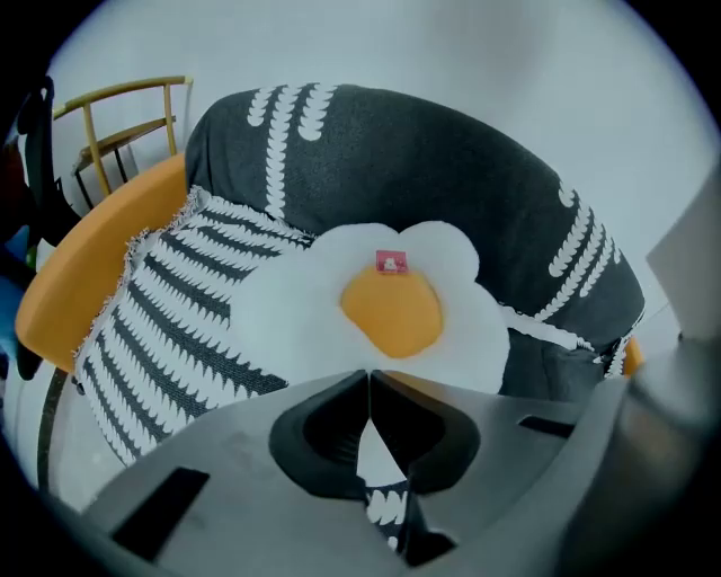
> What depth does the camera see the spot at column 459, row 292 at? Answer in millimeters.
191
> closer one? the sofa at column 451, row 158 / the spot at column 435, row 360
spot at column 435, row 360
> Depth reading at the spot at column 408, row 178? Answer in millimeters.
231
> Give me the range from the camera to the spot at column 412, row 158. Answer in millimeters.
213
